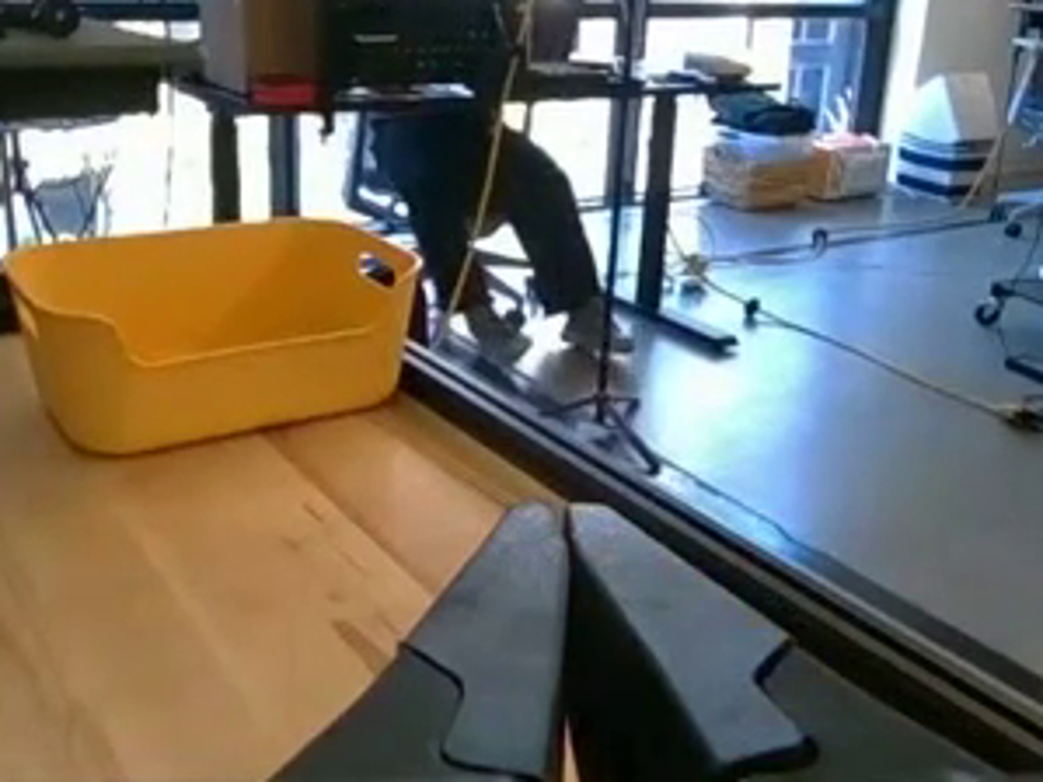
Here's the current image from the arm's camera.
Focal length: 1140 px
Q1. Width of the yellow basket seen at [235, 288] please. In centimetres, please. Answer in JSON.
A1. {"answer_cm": 18.7}

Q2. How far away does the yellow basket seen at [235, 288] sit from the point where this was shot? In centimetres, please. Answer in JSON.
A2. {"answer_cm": 68.5}

